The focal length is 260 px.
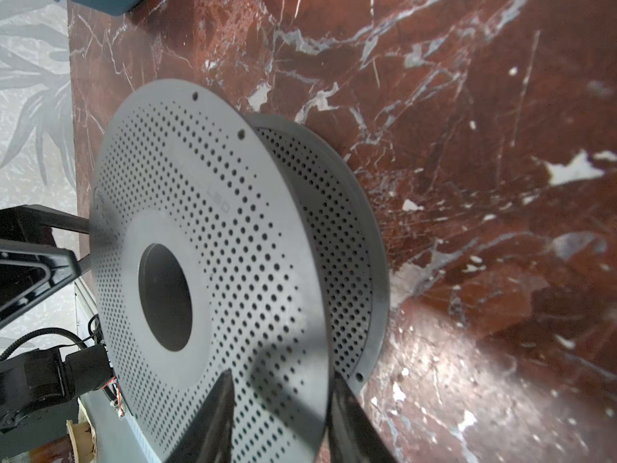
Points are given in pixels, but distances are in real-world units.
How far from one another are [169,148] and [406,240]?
0.381ft

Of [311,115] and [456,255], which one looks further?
[311,115]

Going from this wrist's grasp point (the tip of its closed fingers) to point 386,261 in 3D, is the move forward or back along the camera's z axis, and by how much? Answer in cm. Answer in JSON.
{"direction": "forward", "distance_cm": 4.1}

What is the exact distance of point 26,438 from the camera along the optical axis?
0.506 m

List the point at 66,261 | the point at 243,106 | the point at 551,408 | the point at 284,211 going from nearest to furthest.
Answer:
1. the point at 284,211
2. the point at 551,408
3. the point at 66,261
4. the point at 243,106

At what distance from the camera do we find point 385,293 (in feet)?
0.437

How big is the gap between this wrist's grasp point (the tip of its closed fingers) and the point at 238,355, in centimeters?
1.7

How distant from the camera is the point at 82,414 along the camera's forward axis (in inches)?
23.66

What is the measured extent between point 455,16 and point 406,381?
150mm

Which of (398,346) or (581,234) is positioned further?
(398,346)

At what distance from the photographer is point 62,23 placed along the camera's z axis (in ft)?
1.542

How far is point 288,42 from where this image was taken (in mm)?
157

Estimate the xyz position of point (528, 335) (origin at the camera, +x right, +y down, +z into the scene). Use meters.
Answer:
(0.080, 0.036, 0.107)

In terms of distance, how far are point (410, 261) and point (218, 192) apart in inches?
3.61

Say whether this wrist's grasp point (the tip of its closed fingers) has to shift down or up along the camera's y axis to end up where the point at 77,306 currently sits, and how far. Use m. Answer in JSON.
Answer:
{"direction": "down", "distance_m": 0.124}

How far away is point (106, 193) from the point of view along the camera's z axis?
149mm

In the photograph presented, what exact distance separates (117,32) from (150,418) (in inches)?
16.01

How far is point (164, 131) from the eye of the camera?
111 millimetres

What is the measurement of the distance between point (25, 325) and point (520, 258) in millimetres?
873

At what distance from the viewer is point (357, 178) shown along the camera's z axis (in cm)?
14.0

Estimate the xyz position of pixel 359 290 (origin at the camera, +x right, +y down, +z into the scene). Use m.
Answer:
(0.025, 0.029, 0.140)

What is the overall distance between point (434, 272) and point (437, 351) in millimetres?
34

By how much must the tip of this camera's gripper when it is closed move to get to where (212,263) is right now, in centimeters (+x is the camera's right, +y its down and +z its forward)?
(-2.6, -3.9, 0.8)

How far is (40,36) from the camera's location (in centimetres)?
44.9

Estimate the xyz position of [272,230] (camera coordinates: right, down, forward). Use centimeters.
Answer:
(-1.2, 0.0, 8.3)

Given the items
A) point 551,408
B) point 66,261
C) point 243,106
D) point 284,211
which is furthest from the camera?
point 243,106

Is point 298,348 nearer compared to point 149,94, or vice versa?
point 298,348
